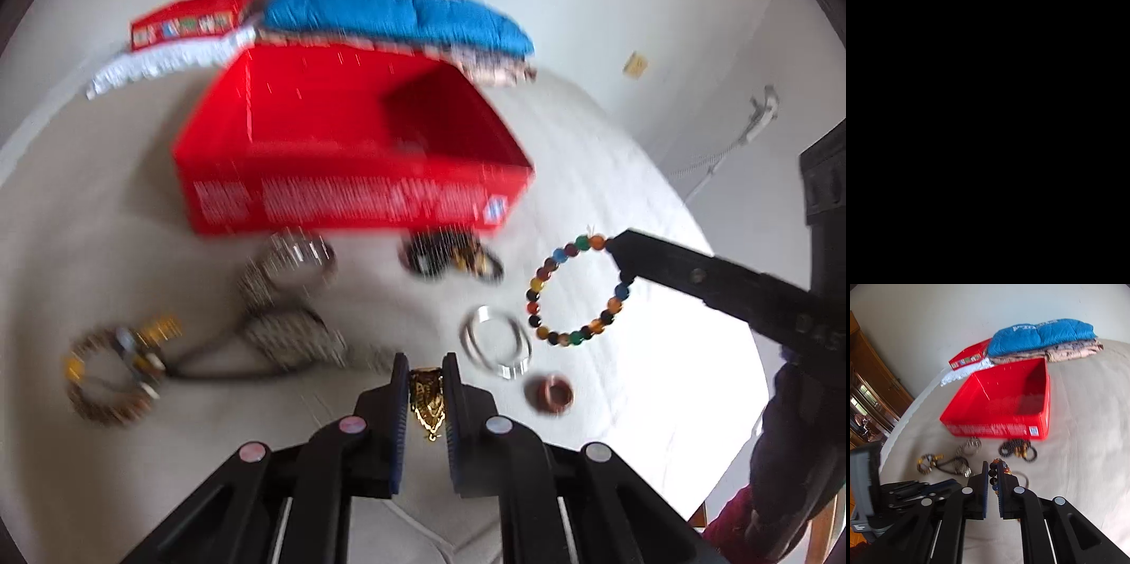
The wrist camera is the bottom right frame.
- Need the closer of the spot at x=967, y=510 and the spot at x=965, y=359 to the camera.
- the spot at x=967, y=510
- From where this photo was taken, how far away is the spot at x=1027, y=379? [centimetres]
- 39.0 centimeters
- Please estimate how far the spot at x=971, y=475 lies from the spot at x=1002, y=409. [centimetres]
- 18.3 centimeters
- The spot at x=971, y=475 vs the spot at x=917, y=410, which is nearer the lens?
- the spot at x=971, y=475
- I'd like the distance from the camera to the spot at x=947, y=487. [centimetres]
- 16.5 centimeters
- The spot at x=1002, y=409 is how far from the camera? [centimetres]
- 34.5 centimeters
